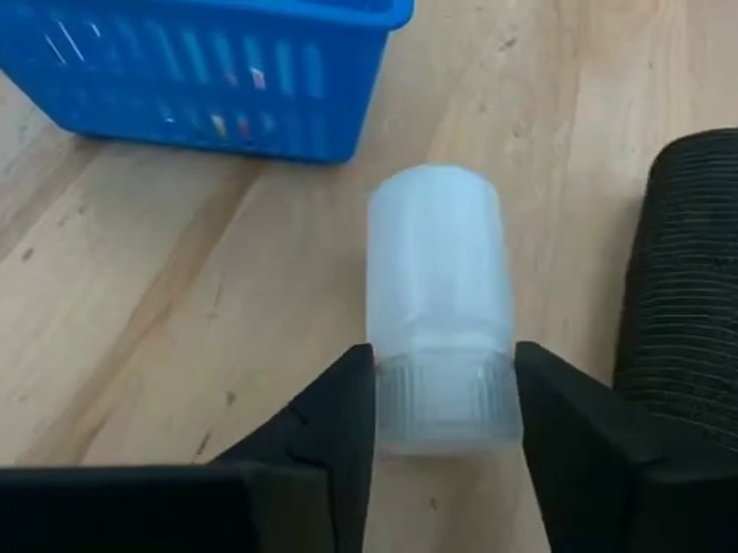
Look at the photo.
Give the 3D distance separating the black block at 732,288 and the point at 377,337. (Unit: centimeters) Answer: roughly 8.4 cm
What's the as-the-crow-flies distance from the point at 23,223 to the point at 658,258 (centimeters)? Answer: That's roughly 17.2 cm.
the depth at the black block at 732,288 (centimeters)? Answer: Roughly 11.1 cm.
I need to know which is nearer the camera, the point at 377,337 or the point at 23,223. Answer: The point at 377,337 is nearer the lens.
